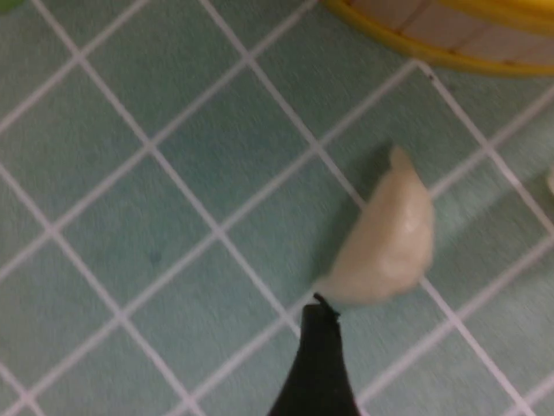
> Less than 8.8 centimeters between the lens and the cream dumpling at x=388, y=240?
no
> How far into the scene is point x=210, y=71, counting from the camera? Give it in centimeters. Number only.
18.7
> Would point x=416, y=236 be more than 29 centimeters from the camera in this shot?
no
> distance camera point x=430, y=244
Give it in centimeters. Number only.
18.0
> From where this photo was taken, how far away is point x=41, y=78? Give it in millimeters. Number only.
184
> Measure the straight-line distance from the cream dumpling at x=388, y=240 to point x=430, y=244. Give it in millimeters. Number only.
17
